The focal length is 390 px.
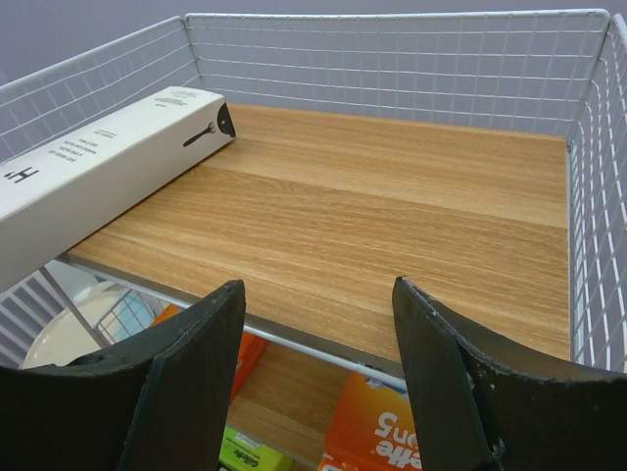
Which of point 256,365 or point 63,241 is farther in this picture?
point 256,365

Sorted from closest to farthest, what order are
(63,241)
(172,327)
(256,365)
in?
(172,327)
(63,241)
(256,365)

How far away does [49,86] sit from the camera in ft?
0.75

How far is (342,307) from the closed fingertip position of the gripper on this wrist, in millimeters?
16

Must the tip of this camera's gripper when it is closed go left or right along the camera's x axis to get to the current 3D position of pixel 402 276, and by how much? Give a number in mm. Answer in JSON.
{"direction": "right", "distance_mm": 36}

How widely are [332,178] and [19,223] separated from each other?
0.16 meters

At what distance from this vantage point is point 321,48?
0.890 ft

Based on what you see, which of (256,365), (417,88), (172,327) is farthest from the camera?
(256,365)

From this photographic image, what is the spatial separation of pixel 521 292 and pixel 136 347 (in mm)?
141

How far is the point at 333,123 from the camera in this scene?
0.932 ft

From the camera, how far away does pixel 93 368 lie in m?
0.06

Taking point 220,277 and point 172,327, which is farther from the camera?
point 220,277

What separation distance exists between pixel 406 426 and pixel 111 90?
30.3 cm

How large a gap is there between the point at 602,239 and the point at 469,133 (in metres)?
0.14

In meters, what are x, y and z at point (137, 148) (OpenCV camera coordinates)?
(-0.103, -0.052, 0.214)

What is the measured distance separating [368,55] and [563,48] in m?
0.12

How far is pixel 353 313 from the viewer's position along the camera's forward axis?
0.509 feet

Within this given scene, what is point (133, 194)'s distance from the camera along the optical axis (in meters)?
0.22

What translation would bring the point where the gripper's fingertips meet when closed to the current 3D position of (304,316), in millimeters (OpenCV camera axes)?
(-6, 12, 7)

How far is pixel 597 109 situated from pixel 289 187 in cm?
16.7

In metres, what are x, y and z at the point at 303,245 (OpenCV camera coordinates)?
(-0.009, 0.002, 0.188)

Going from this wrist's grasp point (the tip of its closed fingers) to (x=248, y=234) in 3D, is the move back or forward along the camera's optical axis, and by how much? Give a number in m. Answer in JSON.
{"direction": "forward", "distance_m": 0.049}

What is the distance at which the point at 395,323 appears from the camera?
0.15 meters

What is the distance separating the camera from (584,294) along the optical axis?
0.479ft

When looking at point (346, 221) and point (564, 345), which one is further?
point (346, 221)

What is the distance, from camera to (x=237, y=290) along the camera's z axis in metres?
0.14

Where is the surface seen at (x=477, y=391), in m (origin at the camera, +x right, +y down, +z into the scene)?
(0.028, 0.027, 0.070)
